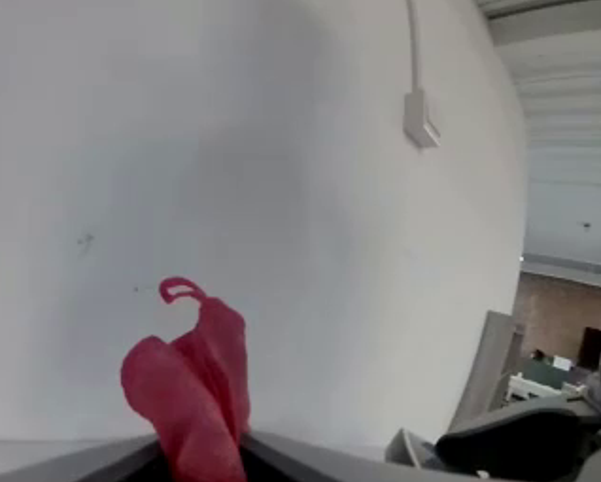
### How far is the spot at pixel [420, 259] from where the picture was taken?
About 649 millimeters

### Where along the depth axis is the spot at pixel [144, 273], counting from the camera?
About 241 millimeters

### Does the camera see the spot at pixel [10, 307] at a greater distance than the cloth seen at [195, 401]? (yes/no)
Yes

